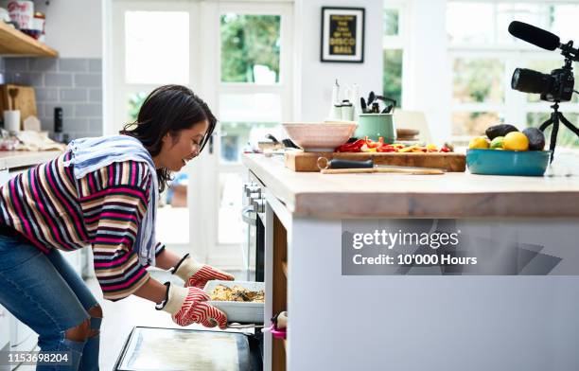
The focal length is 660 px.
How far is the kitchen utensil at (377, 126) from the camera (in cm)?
236.7
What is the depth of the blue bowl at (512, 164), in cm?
155.7
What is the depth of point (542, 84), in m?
1.987
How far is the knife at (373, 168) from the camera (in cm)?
156.3
